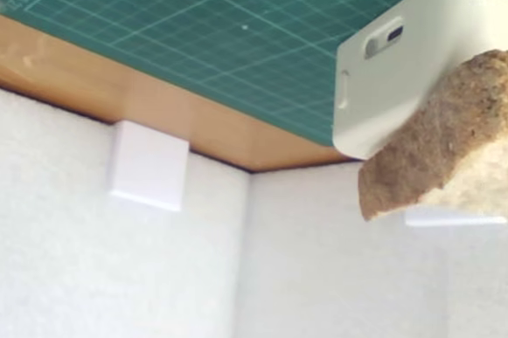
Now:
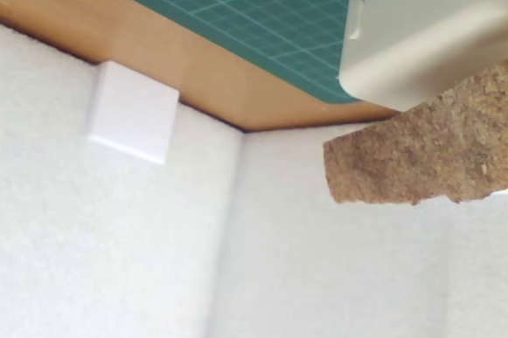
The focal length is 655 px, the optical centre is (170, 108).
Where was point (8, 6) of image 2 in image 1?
[33, 82]
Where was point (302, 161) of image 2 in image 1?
[306, 195]
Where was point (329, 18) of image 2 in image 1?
[320, 81]
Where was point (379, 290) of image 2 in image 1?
[385, 316]
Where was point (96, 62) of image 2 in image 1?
[112, 122]
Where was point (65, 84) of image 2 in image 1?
[86, 145]
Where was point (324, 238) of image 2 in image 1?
[333, 270]
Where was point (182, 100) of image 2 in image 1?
[192, 150]
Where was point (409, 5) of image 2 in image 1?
[386, 83]
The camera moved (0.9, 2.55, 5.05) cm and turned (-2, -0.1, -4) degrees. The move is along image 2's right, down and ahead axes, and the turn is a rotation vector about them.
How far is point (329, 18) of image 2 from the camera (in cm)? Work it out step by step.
In image 1: (320, 81)
Lens distortion: small
With the camera's turn undone = (320, 81) rotated by (2, 0.1, 4) degrees = (324, 69)
Shift in y = 69 - 18 = 51 px
Pixels from centre = 69 - 108 = -39 px
Depth = (focal length · move down - pixels from centre · move ahead) / shift = (655 · 2.55 - (-39) · 5.05) / 51 = (1670.25 - (-196.95)) / 51 = 1867.2 / 51 = 36.6 cm
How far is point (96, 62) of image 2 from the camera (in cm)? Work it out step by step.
In image 1: (112, 122)
Lens distortion: small
With the camera's turn undone = (112, 122) rotated by (2, 0.1, 4) degrees = (113, 95)
Shift in y = 95 - 62 = 33 px
Pixels from centre = 95 - 108 = -13 px
Depth = (focal length · move down - pixels from centre · move ahead) / shift = (655 · 2.55 - (-13) · 5.05) / 33 = (1670.25 - (-65.65)) / 33 = 1735.9 / 33 = 52.6 cm
